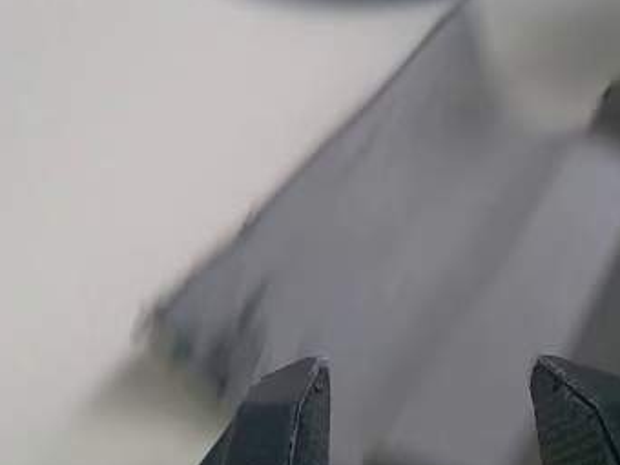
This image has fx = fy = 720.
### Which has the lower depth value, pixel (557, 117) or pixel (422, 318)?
Pixel (422, 318).

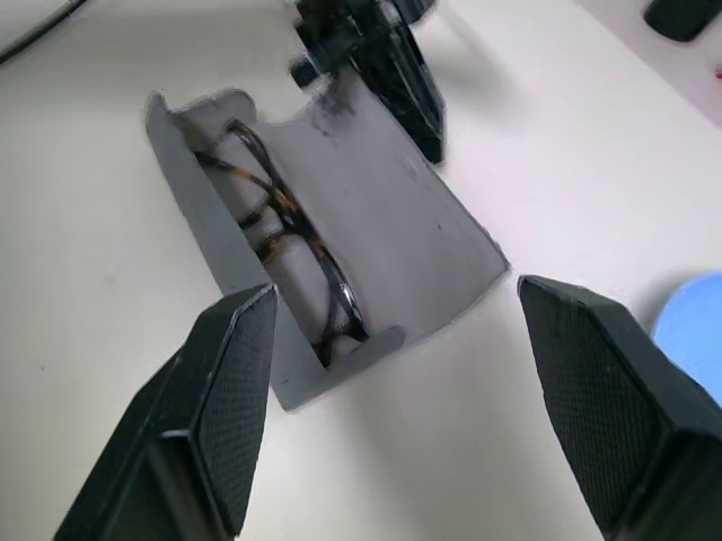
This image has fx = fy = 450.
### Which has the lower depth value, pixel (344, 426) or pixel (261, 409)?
Pixel (261, 409).

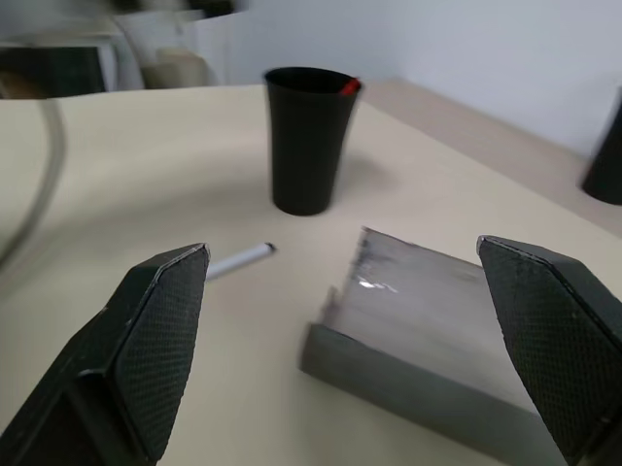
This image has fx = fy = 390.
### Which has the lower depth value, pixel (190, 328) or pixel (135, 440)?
Pixel (135, 440).

